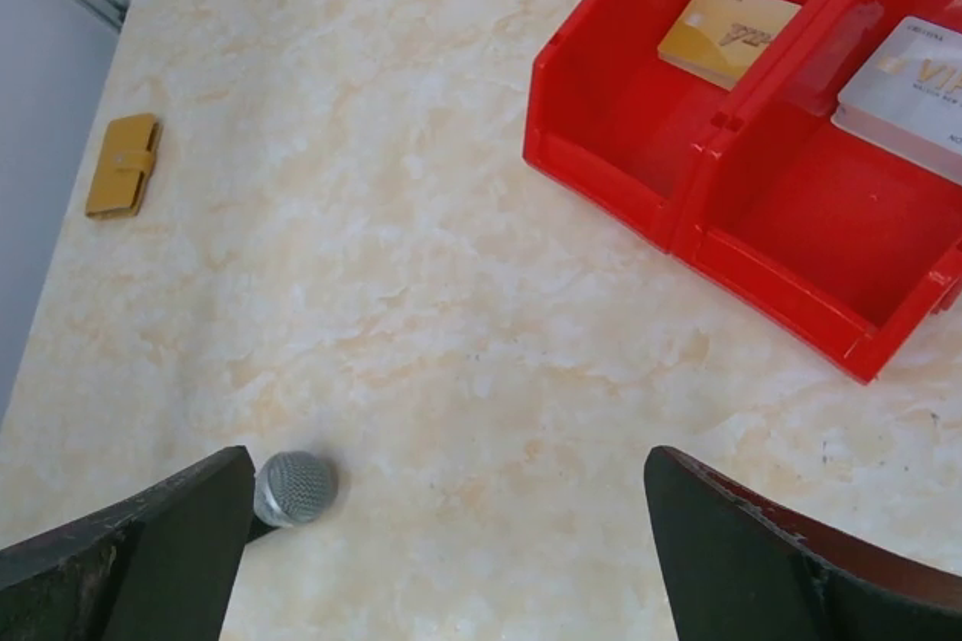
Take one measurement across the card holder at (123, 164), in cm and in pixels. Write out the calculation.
Real size: about 11.3 cm
Edge pixels: (111, 217), (137, 114)
Apparent size = sqrt((137 - 111)^2 + (217 - 114)^2) = 106 px
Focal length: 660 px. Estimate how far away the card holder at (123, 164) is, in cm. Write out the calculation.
Depth = focal length * real size / apparent size = 660 * 11.3 / 106 = 70.4 cm
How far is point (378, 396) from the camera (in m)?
0.468
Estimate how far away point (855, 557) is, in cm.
8.6
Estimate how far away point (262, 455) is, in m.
0.502
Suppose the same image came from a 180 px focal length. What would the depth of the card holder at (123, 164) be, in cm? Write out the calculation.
Depth = focal length * real size / apparent size = 180 * 11.3 / 106 = 19.2 cm
